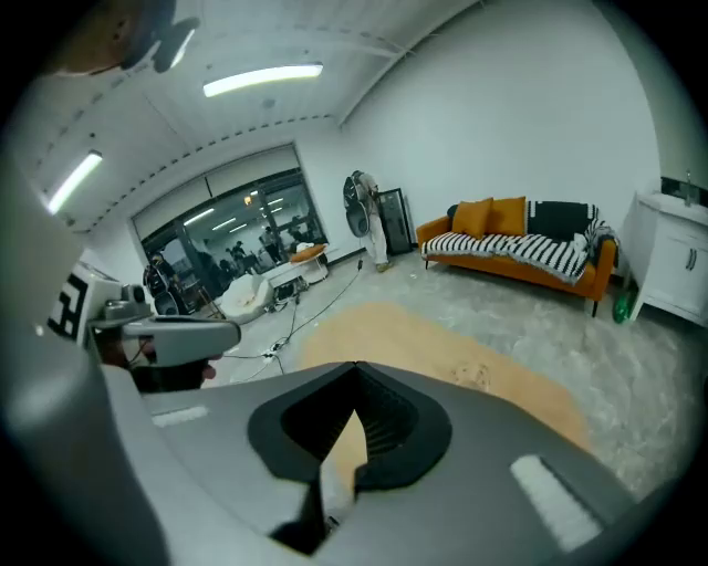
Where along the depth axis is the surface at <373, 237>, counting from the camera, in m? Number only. 2.18
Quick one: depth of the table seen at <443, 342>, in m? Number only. 0.46
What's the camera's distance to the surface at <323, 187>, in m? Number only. 2.79
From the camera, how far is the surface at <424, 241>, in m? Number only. 1.67
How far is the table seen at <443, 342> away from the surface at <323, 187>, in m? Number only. 3.10
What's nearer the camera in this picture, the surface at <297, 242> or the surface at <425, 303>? surface at <425, 303>
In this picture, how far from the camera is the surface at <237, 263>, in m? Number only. 2.71
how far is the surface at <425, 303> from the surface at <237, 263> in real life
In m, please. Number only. 3.16
